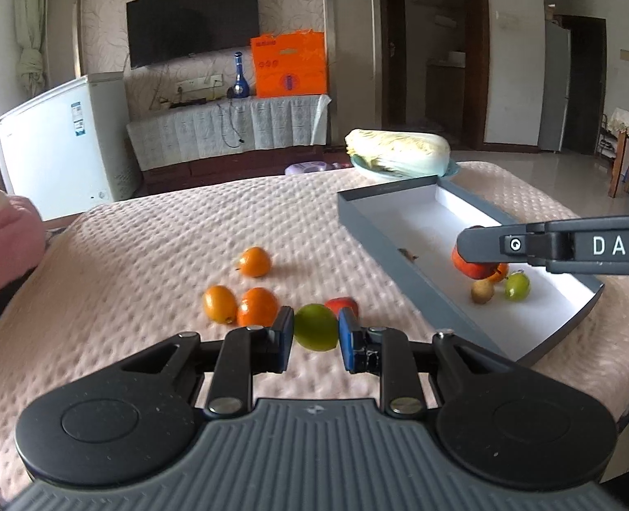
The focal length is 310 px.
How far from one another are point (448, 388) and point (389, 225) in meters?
0.341

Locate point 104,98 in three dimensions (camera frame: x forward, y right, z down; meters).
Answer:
(1.313, -1.243, -0.906)

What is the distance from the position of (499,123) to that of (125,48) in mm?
3174

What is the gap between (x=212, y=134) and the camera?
64.32 inches

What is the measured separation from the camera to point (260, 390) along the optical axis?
0.215 metres

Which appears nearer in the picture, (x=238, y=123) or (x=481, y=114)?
(x=238, y=123)

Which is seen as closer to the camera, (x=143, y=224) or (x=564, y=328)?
(x=564, y=328)

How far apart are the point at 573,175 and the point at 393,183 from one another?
2.919 meters

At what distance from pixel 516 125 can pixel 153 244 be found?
3.128 meters

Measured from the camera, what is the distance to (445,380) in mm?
76

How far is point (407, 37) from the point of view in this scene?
2695 millimetres

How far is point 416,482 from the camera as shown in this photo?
0.040 m

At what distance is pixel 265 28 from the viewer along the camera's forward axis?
165.1 centimetres

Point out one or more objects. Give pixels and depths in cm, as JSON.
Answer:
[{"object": "white freezer", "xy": [77, 123], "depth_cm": 120.1}, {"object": "orange bag", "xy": [291, 63], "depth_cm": 147.3}]

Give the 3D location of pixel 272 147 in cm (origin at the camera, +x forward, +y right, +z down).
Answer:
(174.4, -25.5, -64.3)

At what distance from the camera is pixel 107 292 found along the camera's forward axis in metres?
0.308

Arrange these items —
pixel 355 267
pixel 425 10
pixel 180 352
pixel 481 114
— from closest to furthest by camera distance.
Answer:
1. pixel 180 352
2. pixel 355 267
3. pixel 481 114
4. pixel 425 10

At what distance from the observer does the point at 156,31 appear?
1444mm
